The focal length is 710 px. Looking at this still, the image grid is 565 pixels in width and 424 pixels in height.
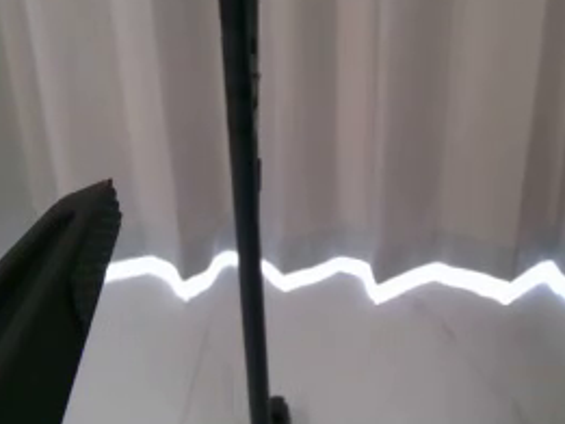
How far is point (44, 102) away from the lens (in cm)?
122.5

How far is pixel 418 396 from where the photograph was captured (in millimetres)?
1104

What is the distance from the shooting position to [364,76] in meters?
1.163

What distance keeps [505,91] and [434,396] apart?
515 millimetres

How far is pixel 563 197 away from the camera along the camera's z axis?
1251 millimetres

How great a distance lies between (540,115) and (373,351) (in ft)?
1.609

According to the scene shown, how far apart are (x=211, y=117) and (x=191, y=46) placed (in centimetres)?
12.8

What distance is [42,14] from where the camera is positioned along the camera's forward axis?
114.4cm

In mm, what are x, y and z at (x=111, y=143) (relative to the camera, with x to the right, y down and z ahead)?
(-297, -119, 1260)

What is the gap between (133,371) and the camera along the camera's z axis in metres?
1.160

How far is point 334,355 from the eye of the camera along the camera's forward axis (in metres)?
1.179

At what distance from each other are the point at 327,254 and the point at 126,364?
42.6 centimetres

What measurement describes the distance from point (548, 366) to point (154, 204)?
75.0 centimetres

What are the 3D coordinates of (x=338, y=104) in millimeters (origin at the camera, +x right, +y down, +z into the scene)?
(98, -181, 1195)

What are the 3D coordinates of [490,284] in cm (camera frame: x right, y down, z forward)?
(39.3, 13.7, 129.9)

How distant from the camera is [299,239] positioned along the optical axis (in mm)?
1340

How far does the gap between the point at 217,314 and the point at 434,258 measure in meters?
0.427

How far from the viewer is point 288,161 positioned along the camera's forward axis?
49.41 inches
